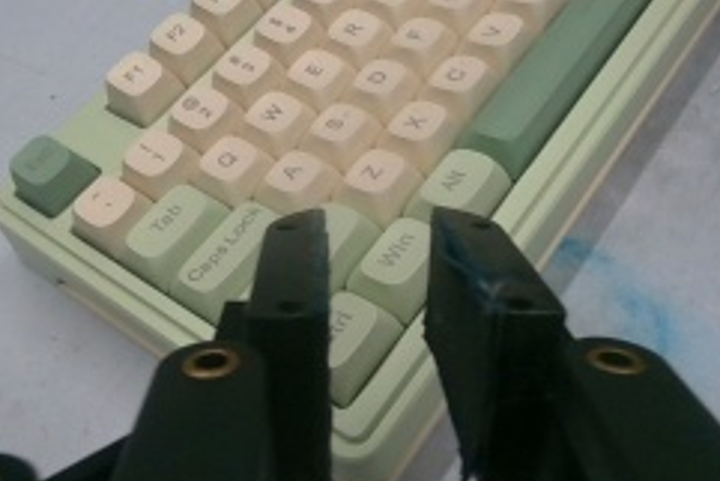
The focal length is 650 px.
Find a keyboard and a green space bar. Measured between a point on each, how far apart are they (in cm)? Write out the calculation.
Keyboard: at (371, 85), depth ≈ 17.5 cm
Green space bar: at (509, 132), depth ≈ 15.7 cm
Difference across the image ≈ 3.7 cm
Depth difference = 17.5 − 15.7 = 1.8 cm
Straight-line distance = √(difference across the image² + depth difference²) = √(3.7² + 1.8²) = 4.1 cm
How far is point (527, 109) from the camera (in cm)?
16.1
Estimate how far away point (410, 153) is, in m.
0.162
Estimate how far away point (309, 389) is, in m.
0.083
